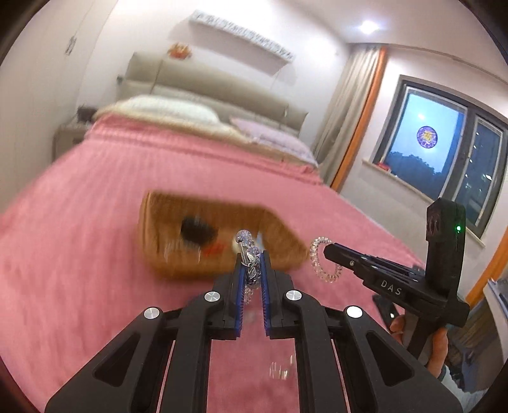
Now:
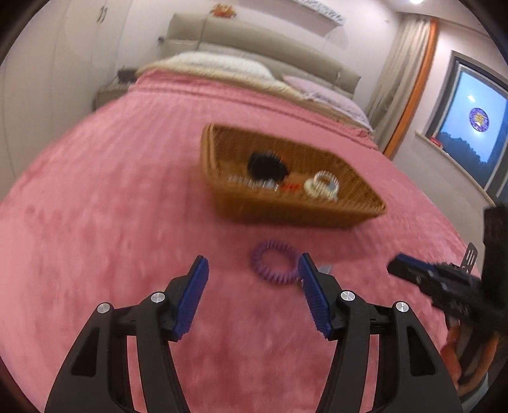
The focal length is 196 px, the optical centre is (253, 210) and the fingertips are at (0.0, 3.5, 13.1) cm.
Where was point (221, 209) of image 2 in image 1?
[158, 273]
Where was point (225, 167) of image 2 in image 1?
[164, 230]
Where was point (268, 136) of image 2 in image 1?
[200, 200]
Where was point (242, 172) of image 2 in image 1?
[176, 235]
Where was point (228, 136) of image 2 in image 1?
[164, 203]
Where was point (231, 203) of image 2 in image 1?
[163, 269]
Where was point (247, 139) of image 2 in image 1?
[181, 204]
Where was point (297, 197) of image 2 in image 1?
[215, 265]
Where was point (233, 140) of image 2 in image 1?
[169, 206]
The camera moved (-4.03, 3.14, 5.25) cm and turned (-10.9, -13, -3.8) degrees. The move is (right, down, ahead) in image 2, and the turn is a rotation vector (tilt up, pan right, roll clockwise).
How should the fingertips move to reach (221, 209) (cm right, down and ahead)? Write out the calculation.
Match in image 1: (158, 273)
Lens distortion: too large to triangulate
Depth ≈ 22.3 cm
Right of the camera = (x − centre x) × depth / focal length = (221 − 253) × 22.3 / 196 = -3.6 cm
Down from the camera = (y − centre y) × depth / focal length = (209 − 210) × 22.3 / 196 = -0.1 cm
Offset = (right, down, depth) − fingertips = (-3.6, -0.1, 22.3) − (0.0, 3.5, 13.1) = (-3.6, -3.6, 9.2) cm
Between the fingers? no
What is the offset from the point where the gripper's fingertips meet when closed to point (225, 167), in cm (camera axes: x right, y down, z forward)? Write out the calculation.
Match in image 1: (164, 230)
Lens distortion: too large to triangulate
Depth ≈ 30.1 cm
Right of the camera ≈ -4.4 cm
Down from the camera ≈ -6.8 cm
Offset = (right, down, depth) − fingertips = (-4.4, -6.8, 30.1) − (0.0, 3.5, 13.1) = (-4.4, -10.3, 17.0) cm
Between the fingers? no
